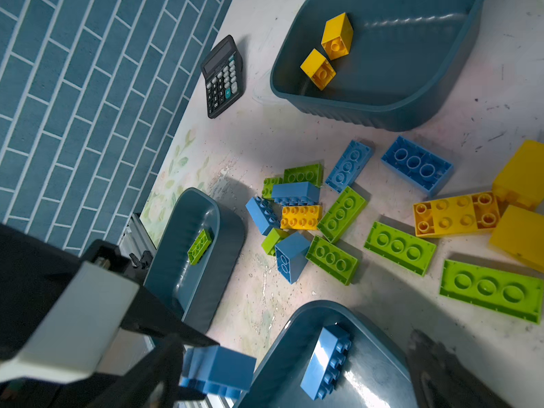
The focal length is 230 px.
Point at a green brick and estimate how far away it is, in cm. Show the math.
Position in the image: (509, 293)
Edge pixels: (488, 308), (496, 270)
Span in pixels = sqrt((496 - 488)**2 + (308 - 270)**2) = 39 px
True span ~ 3.1 cm
Distance from the camera = focal length * true span / span in pixels = 230 * 3.1 / 39 = 18.3 cm
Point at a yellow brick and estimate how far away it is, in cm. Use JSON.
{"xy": [534, 238], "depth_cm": 16.7}
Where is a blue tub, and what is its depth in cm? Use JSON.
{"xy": [176, 282], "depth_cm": 48.5}
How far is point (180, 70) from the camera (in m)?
0.711
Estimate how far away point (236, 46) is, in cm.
53.5
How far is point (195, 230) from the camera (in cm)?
48.1
